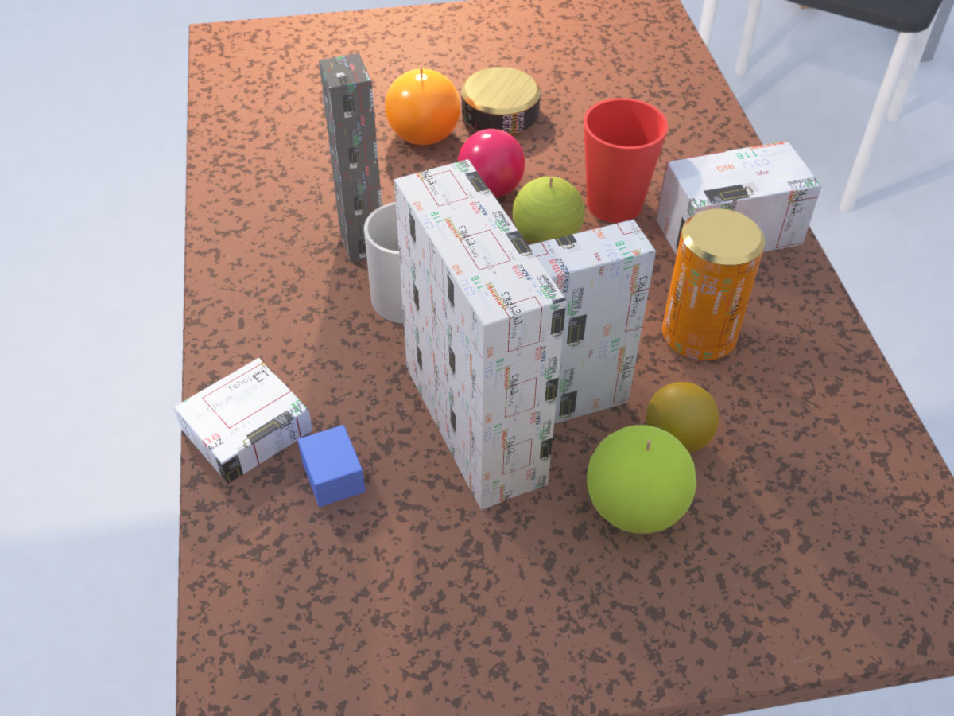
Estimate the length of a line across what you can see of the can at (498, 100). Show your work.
Physical span ≈ 8.2 cm
Edges: (461, 98), (539, 103)
Apparent span = √((539 - 461)² + (103 - 98)²) = 78 px
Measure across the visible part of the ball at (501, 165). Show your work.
Physical span ≈ 6.4 cm
Edges: (471, 136), (519, 182)
Apparent span = √((519 - 471)² + (182 - 136)²) = 66 px
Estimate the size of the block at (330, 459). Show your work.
Physical span ≈ 5.4 cm
Edges: (321, 432), (343, 498)
Apparent span = √((343 - 321)² + (498 - 432)²) = 70 px
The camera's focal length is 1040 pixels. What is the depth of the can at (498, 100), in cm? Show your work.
Depth = focal length × physical span / apparent span = 1040 × 8.2 / 78 = 109.3 cm
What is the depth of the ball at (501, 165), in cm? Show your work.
Depth = focal length × physical span / apparent span = 1040 × 6.4 / 66 = 100.8 cm
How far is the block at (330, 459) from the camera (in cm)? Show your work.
Depth = focal length × physical span / apparent span = 1040 × 5.4 / 70 = 80.2 cm
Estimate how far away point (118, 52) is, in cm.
263.1
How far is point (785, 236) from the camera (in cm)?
98.4
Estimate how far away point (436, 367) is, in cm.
79.0
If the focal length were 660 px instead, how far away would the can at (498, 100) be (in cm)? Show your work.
Depth = focal length × physical span / apparent span = 660 × 8.2 / 78 = 69.4 cm
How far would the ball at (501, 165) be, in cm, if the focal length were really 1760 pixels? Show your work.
Depth = focal length × physical span / apparent span = 1760 × 6.4 / 66 = 170.7 cm
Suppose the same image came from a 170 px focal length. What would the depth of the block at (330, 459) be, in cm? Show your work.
Depth = focal length × physical span / apparent span = 170 × 5.4 / 70 = 13.1 cm
